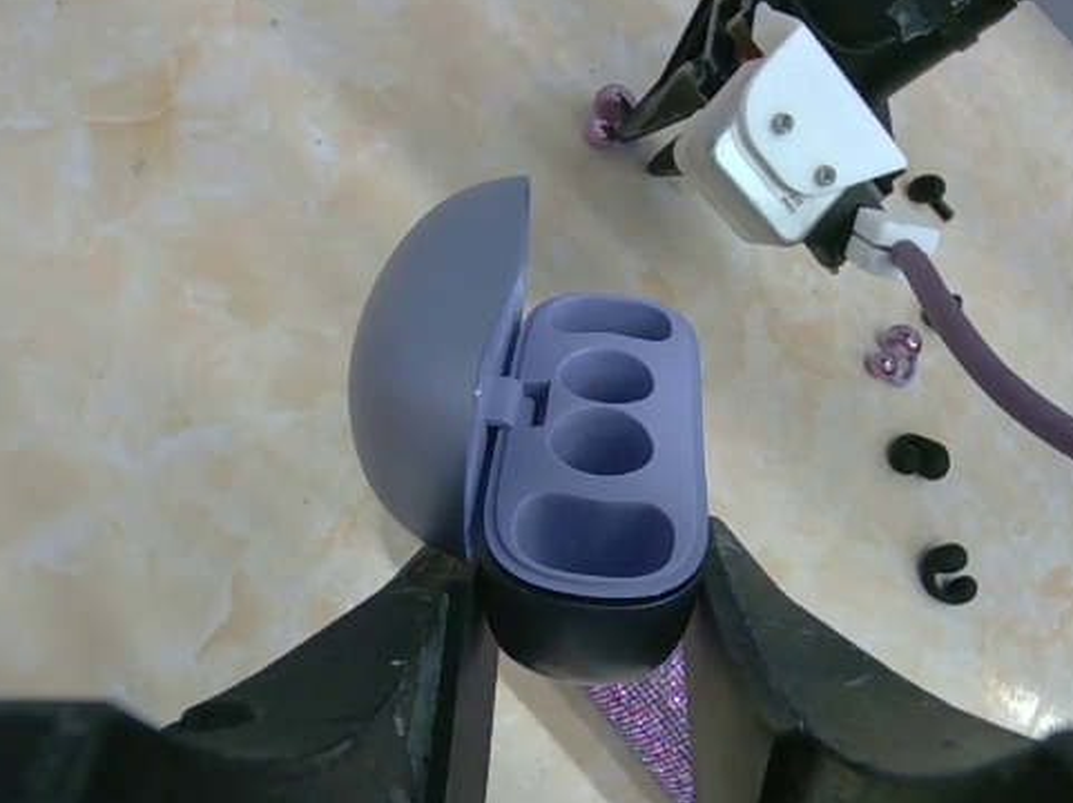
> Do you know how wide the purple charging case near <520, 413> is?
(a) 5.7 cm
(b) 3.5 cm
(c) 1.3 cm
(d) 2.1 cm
(a) 5.7 cm
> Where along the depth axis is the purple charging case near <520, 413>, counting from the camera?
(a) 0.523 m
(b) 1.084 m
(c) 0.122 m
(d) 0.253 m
(c) 0.122 m
